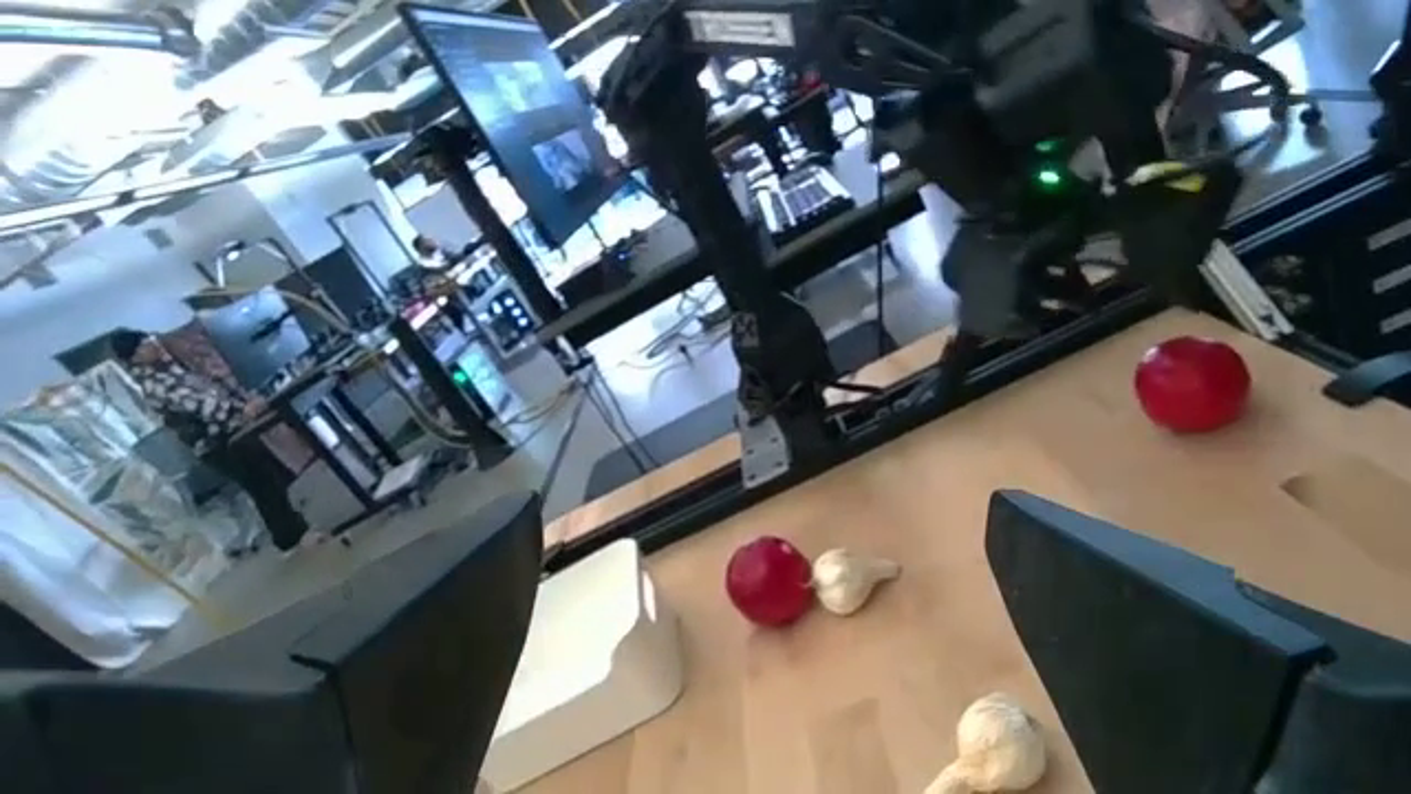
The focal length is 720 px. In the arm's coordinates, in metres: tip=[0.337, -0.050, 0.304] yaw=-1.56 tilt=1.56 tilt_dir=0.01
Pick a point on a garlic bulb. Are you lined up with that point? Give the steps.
Garlic bulb: at (849, 574)
Where the gripper would land, going straight down: below the image
Offset right in the image: about -0.040 m
Offset up in the image: about 0.355 m
Image right, in the arm's axes = (cos(yaw), sin(yaw)) = (cos(-1.56), sin(-1.56)) = (0.011, -1.000)
Image up, in the arm's axes = (-sin(yaw), cos(yaw)) = (1.000, 0.011)
Move = offset right * image right + offset up * image up = -0.040 * (0.011, -1.000) + 0.355 * (1.000, 0.011) = (0.355, 0.044) m
Target = tip + move = (0.337, -0.050) + (0.355, 0.044) = (0.692, -0.006) m
Distance to move = sqrt(0.355^2 + 0.044^2) = 0.358 m
Lined up (within 0.02 m)? 0.358 >= 0.02, so no
